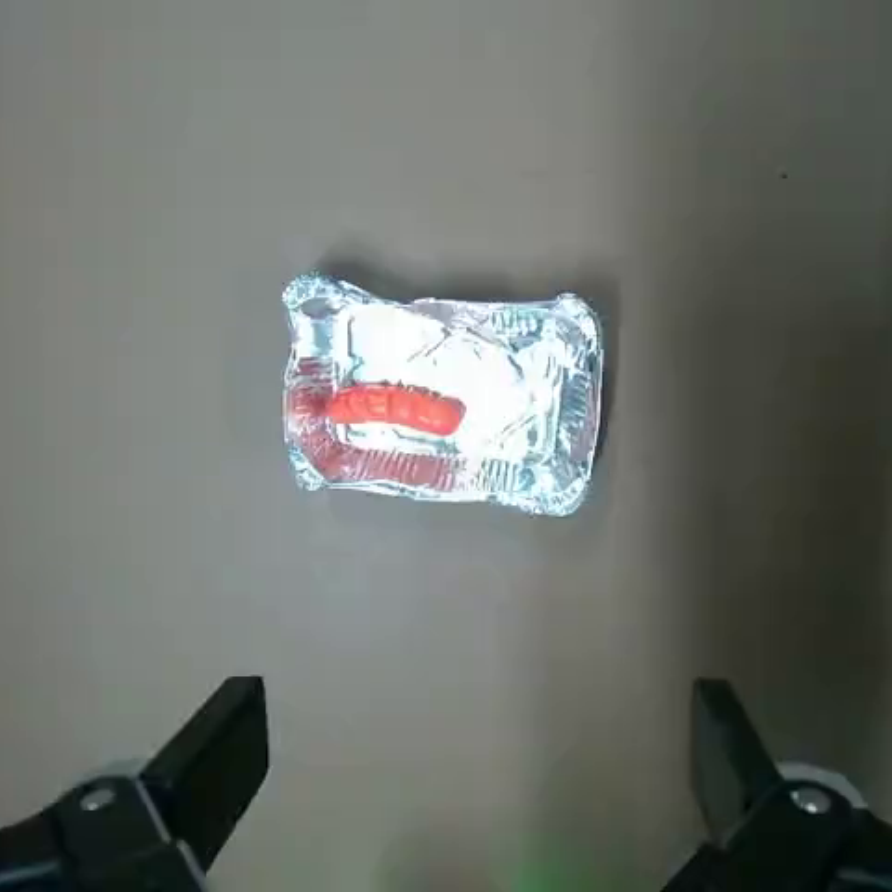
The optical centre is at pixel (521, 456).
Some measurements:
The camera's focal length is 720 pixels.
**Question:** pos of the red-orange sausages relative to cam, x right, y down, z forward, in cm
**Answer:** (-9.4, -3.5, 54.2)

